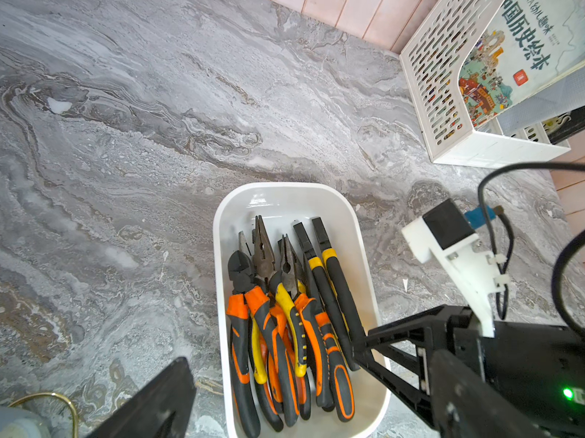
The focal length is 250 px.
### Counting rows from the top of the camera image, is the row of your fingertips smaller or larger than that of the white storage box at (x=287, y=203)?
The row number is larger for the fingertips.

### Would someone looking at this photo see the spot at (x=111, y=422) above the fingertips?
No.

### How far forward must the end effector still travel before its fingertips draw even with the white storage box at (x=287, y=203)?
22.7 centimeters from the fingertips.

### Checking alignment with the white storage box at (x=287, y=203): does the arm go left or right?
Left for the white storage box at (x=287, y=203).

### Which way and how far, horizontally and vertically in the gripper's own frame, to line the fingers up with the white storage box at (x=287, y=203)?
Shift 3.1 centimeters to the left and 3.0 centimeters down.

